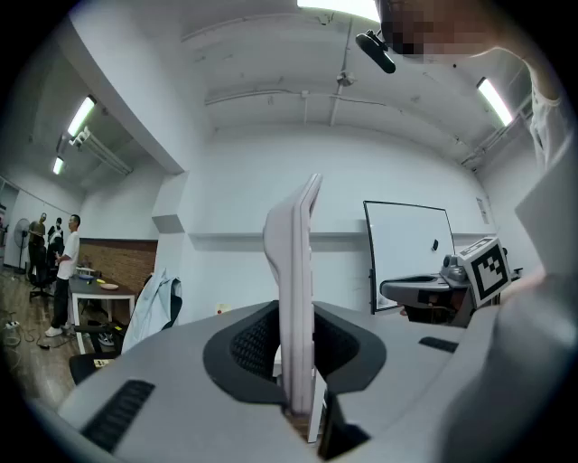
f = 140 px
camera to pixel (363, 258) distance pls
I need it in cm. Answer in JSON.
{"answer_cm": 125}
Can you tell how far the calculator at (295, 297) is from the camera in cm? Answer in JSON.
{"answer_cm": 7}
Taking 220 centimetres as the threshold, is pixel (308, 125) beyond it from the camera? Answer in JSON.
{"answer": false}
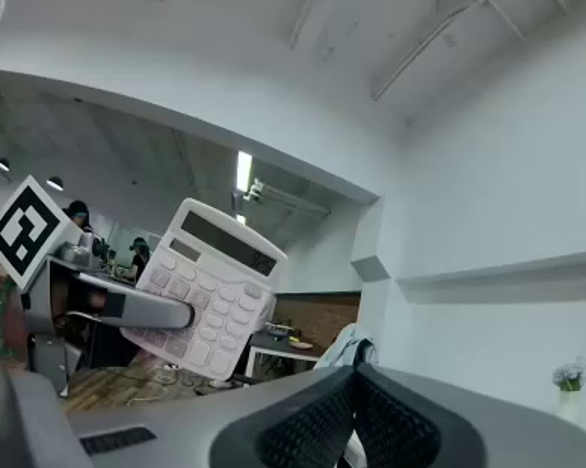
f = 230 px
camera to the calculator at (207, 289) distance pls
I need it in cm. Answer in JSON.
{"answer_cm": 21}
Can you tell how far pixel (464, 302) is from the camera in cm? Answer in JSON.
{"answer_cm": 98}
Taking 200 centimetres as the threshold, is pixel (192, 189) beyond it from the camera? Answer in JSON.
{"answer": true}
